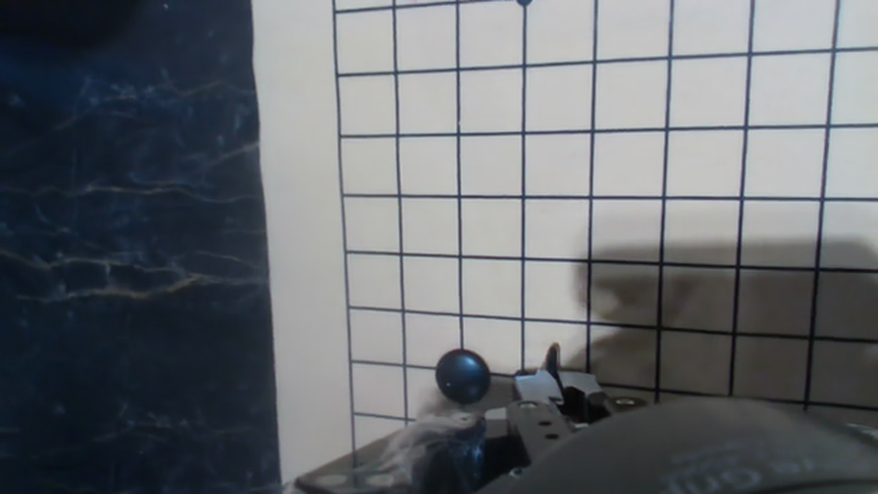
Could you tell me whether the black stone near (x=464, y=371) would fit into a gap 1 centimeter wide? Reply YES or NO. NO
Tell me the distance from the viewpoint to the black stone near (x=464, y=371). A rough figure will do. 24 centimeters
